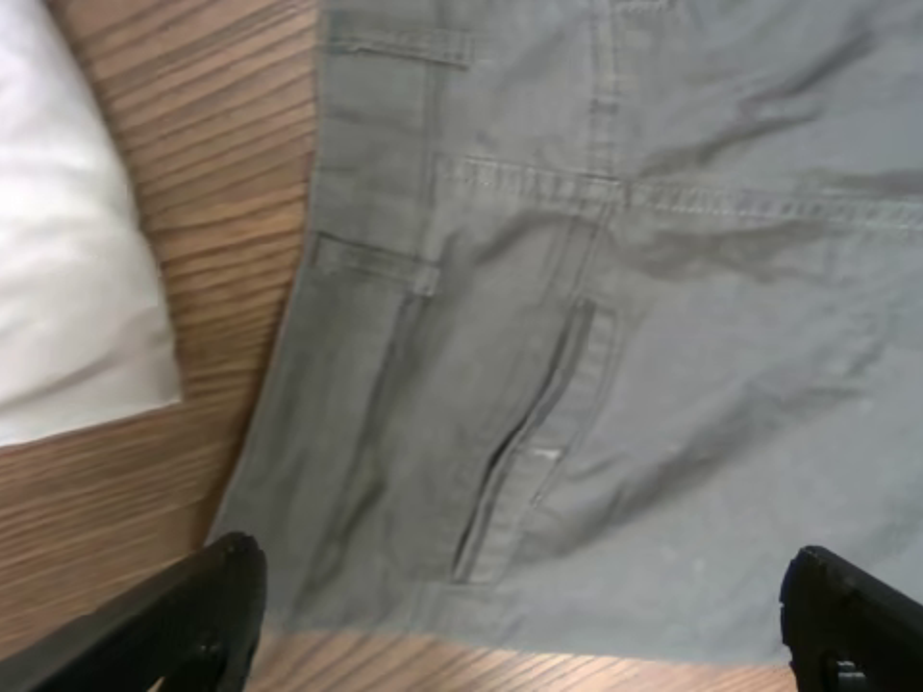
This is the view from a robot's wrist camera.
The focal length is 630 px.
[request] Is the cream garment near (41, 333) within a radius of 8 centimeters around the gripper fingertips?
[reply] Nope.
